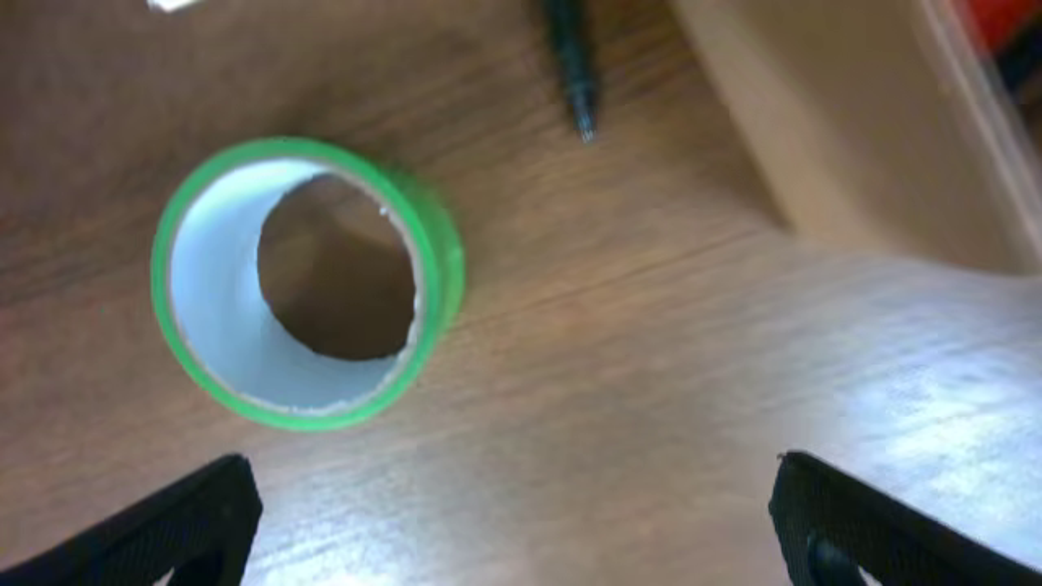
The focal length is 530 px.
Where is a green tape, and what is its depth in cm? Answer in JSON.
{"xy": [420, 218], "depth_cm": 16.1}
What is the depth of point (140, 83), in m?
0.199
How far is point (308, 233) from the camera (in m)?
0.206
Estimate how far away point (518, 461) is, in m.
0.219
